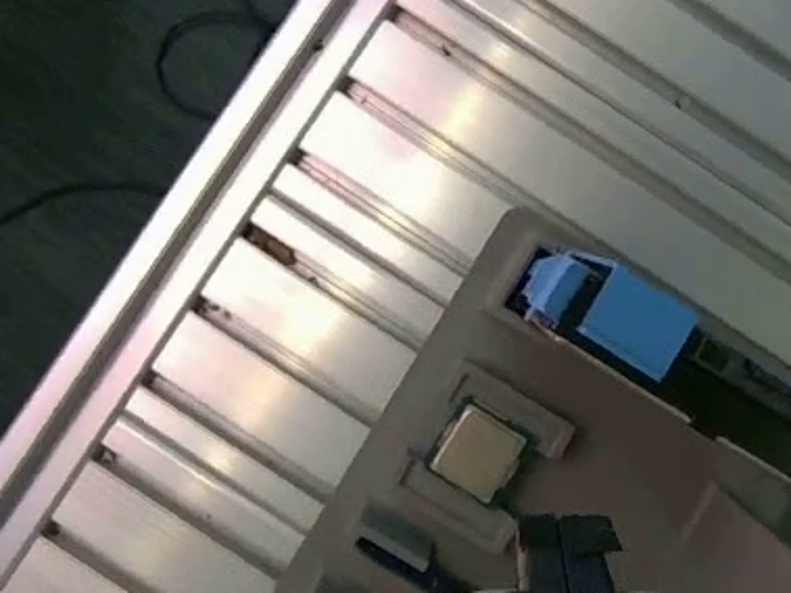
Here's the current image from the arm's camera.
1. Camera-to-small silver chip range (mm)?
353 mm
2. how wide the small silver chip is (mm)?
34 mm
